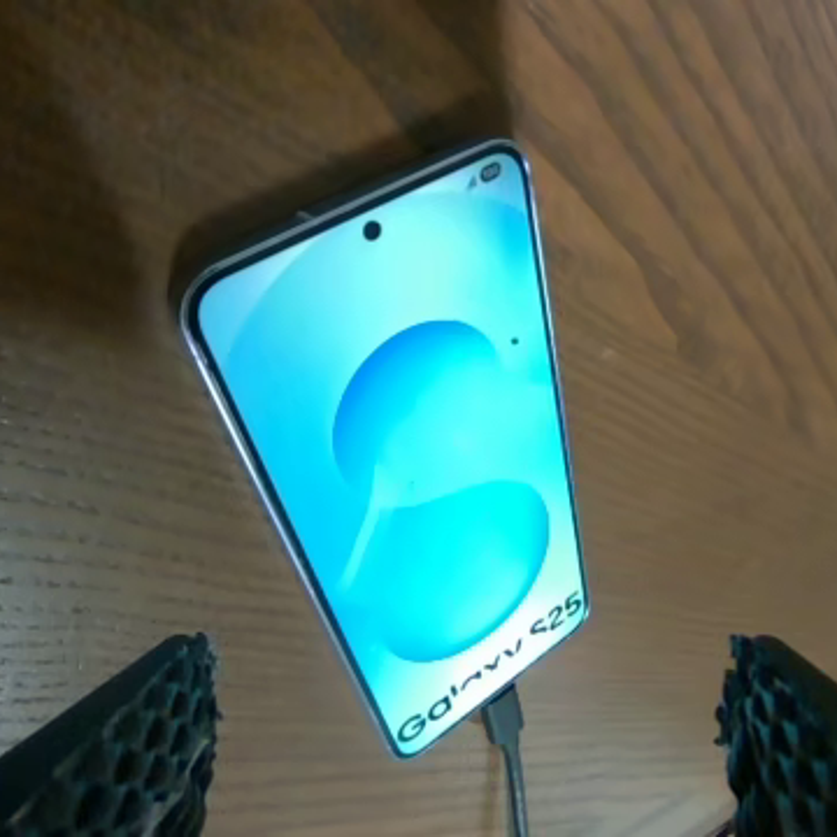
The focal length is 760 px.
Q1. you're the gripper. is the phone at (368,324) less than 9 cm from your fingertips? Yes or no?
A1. yes

